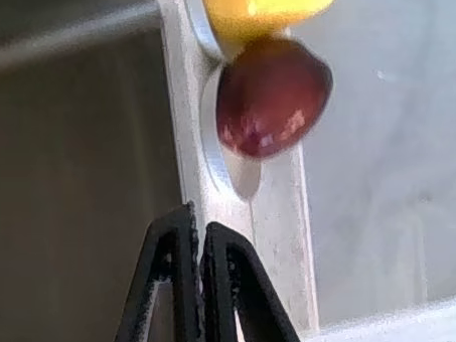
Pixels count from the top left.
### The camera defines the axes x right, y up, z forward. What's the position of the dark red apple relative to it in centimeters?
(10.6, 13.1, 47.3)

